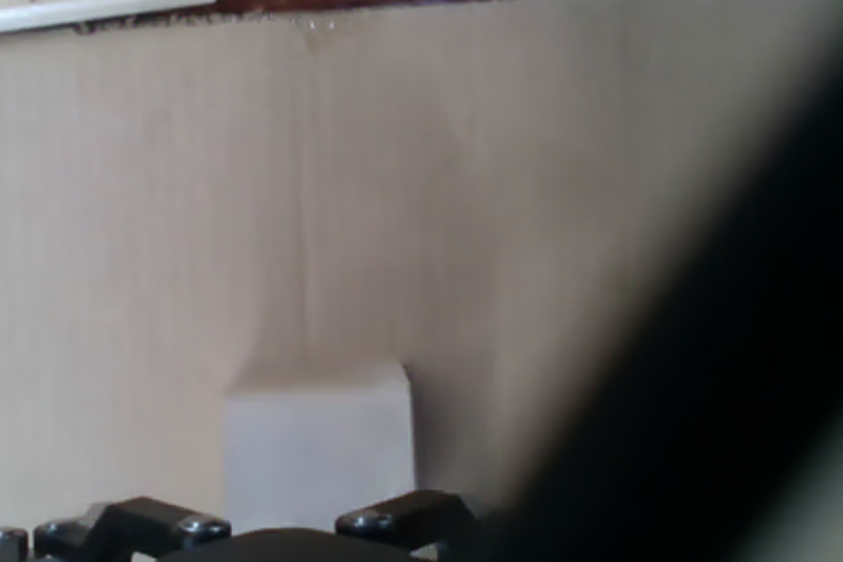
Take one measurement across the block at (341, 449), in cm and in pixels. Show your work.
Physical span ≈ 5.8 cm
Edge pixels: (222, 473), (412, 436)
Span in pixels = sqrt((412 - 222)^2 + (473 - 436)^2) = 194 px
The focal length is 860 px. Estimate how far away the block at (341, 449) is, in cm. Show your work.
Depth = focal length * physical span / span in pixels = 860 * 5.8 / 194 = 25.7 cm
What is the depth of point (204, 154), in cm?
31.6
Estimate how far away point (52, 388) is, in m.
0.323
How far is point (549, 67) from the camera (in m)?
0.310
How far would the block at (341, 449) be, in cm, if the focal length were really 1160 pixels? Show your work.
Depth = focal length * physical span / span in pixels = 1160 * 5.8 / 194 = 34.7 cm
